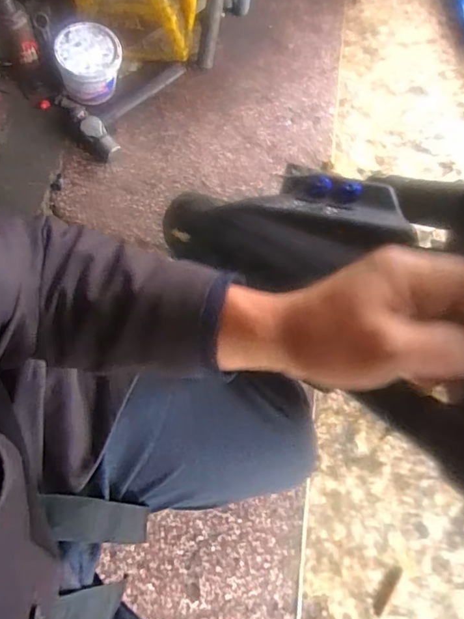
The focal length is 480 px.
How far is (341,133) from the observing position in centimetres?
96.3

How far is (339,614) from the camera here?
0.830 meters

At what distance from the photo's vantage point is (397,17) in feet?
3.339

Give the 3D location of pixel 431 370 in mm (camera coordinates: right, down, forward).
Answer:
(98, 26, 260)

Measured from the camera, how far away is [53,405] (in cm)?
45.4

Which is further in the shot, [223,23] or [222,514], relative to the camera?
[223,23]

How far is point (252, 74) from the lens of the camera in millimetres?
939

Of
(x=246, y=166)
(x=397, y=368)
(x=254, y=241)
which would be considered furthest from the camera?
(x=246, y=166)

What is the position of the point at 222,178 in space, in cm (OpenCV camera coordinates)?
(-2.0, -26.5, 91.9)

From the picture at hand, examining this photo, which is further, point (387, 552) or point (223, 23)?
point (223, 23)

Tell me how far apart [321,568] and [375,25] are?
41.47 inches

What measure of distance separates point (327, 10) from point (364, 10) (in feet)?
0.291

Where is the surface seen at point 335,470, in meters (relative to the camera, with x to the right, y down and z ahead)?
(0.161, 0.246, 0.864)

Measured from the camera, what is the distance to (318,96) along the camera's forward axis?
95.9 centimetres

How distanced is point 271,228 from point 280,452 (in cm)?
24.4

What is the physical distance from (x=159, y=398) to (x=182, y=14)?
0.731 m

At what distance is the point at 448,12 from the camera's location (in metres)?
1.012

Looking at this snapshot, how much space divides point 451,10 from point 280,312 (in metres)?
1.097

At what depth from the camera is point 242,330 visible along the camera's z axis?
11.39 inches

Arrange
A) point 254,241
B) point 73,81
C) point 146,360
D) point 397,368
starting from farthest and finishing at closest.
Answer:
point 73,81 > point 254,241 > point 146,360 > point 397,368

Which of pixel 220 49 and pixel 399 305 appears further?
pixel 220 49

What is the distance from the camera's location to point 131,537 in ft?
1.658

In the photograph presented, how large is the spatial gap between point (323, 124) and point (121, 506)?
786 millimetres
